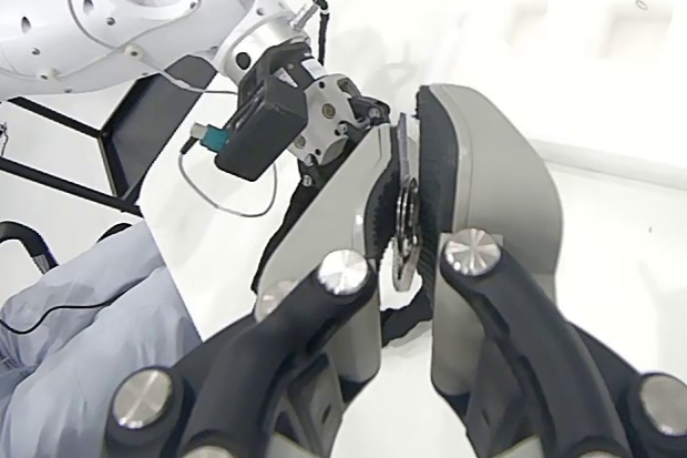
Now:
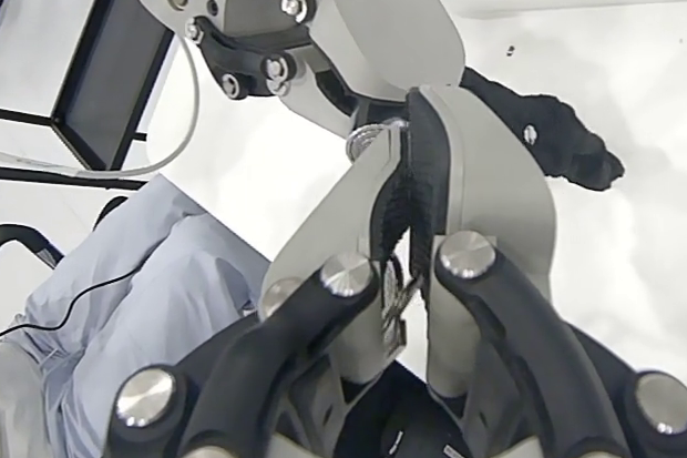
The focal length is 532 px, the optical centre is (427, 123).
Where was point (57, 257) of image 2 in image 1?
[50, 264]
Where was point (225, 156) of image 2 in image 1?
[201, 217]
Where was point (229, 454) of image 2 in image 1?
on the gripper
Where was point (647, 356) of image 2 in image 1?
out of view
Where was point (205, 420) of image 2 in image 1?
on the gripper
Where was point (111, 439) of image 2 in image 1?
on the gripper
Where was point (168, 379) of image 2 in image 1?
on the gripper
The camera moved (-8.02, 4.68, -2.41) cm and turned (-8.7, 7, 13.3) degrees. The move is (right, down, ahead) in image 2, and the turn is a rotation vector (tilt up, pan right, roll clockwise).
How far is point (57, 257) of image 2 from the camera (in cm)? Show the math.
Same point in image 1: (50, 264)
Lens distortion: too large to triangulate
Depth ≈ 96.7 cm
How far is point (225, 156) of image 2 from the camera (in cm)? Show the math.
Same point in image 1: (201, 217)
Lens distortion: small
With the camera's turn undone = (201, 217) rotated by (8.7, -7, -13.3) degrees = (147, 198)
Shift in x = 147 - 225 = -78 px
Pixels from centre = 147 - 427 = -280 px
Depth = (focal length × move right - pixels from centre × move ahead) / shift = (532 × (-8.02) - (-280) × (-2.41)) / (-78) = (-4266.64 - 674.8) / (-78) = -4941.44 / (-78) = 63.4 cm
